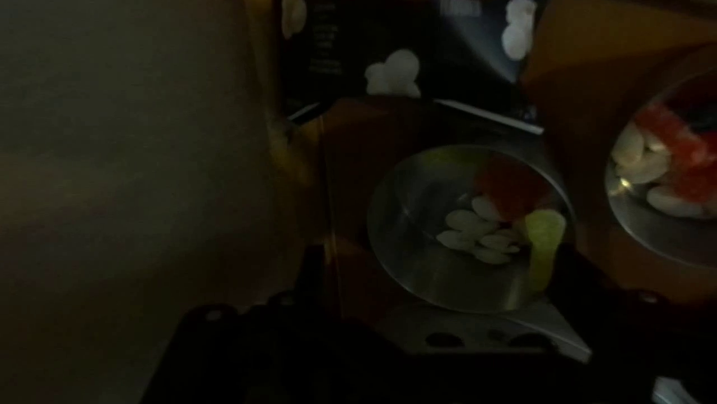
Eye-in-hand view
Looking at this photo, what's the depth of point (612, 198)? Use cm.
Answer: 14.8 cm
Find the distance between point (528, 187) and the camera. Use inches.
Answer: 7.1 in
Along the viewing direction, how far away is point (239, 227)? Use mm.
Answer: 188 mm
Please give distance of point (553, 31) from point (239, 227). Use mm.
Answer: 154 mm
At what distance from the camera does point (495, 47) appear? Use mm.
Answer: 127 mm
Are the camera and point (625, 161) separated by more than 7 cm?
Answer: Yes
